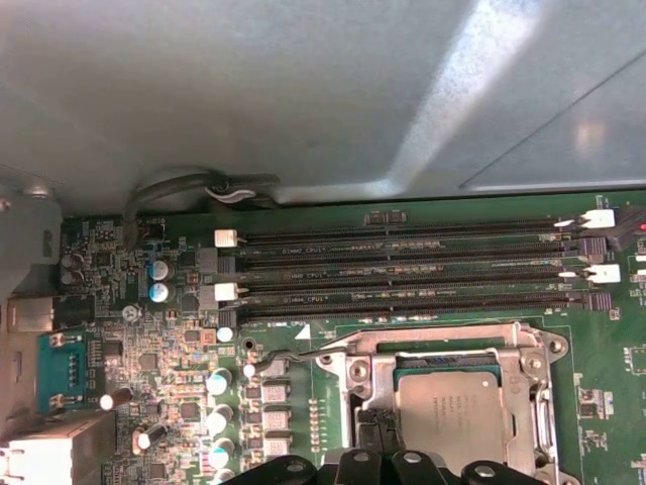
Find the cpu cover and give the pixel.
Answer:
[444, 349]

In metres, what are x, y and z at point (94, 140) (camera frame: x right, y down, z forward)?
(-0.055, -0.025, 0.096)

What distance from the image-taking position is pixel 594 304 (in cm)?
14.6

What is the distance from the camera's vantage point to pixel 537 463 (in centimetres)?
15.6

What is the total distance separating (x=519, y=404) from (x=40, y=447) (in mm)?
176

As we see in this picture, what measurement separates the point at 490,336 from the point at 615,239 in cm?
5.8

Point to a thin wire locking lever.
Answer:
(274, 355)

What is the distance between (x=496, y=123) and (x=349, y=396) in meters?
0.115

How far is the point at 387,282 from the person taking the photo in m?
0.165

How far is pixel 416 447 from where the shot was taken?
0.155m

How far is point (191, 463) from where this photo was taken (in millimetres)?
165

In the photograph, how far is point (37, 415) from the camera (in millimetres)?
155

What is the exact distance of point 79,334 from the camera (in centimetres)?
16.9

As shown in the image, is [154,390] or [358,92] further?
[154,390]

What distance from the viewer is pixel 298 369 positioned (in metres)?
0.166

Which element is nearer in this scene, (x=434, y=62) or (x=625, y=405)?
(x=434, y=62)

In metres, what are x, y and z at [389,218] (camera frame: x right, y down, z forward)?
(0.027, -0.012, 0.168)

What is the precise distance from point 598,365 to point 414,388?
0.077m
